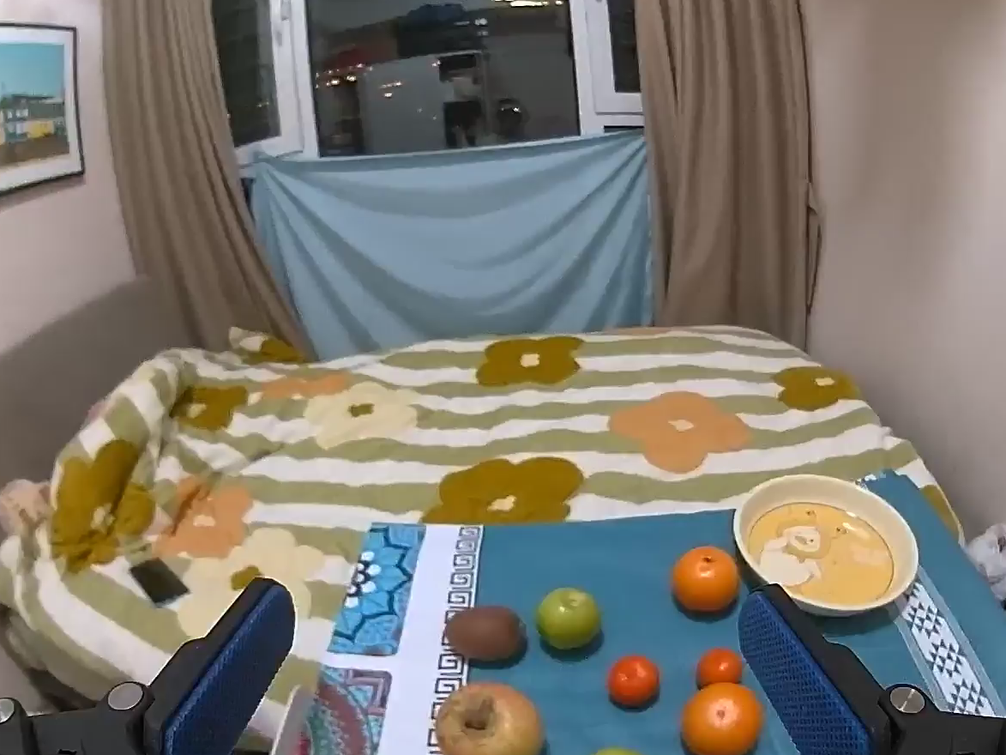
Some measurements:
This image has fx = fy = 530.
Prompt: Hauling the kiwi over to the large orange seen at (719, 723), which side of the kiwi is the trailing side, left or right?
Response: left

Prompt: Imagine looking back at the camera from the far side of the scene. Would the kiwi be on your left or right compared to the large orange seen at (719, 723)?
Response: right

